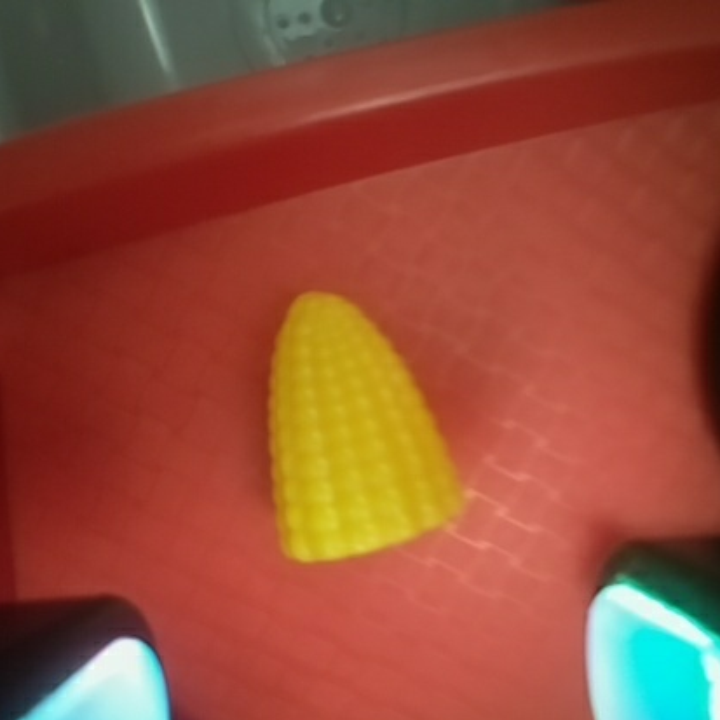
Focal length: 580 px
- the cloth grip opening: no cloth in view
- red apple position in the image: no red apple in view
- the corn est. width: 1 inch
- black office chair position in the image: not in view
